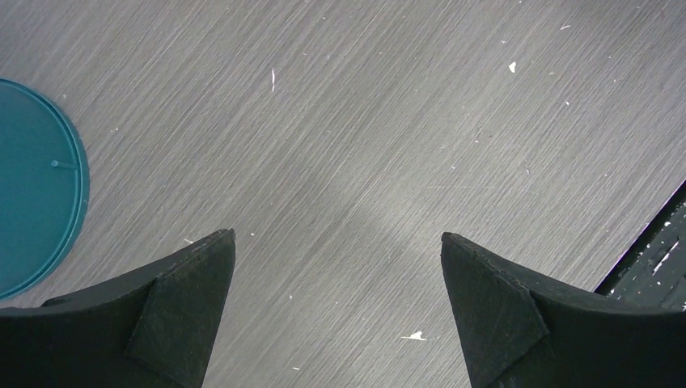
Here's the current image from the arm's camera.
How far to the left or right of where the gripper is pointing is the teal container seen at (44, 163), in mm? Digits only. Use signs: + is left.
296

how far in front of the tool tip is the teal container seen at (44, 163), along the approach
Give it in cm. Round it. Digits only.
16

